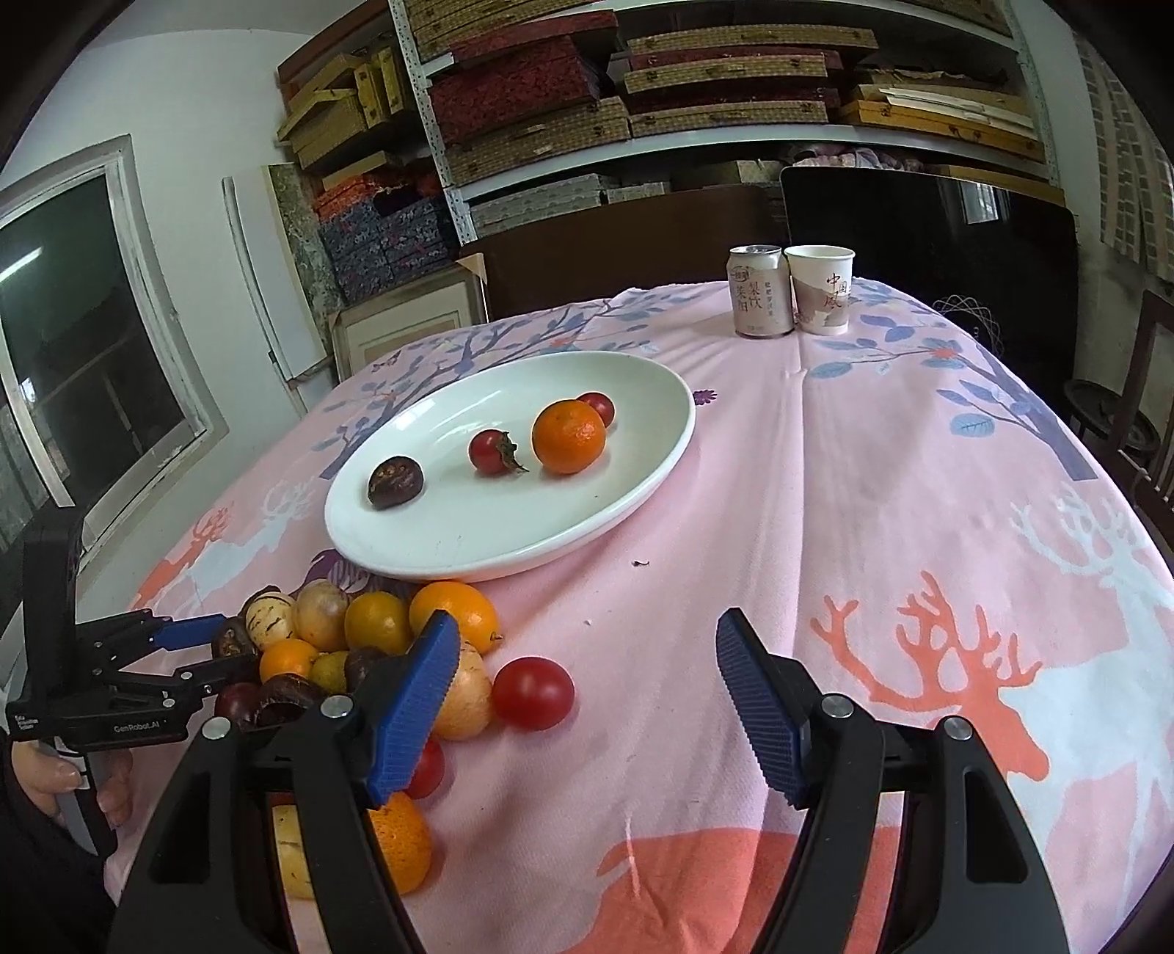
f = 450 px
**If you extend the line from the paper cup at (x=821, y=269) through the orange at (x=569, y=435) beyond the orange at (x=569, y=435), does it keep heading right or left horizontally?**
left

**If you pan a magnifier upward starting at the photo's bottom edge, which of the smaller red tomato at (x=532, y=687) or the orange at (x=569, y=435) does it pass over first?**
the smaller red tomato

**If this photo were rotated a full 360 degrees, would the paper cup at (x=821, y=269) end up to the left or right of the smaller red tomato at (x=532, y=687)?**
right

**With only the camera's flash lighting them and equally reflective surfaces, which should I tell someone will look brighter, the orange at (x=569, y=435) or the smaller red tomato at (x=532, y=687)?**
the smaller red tomato

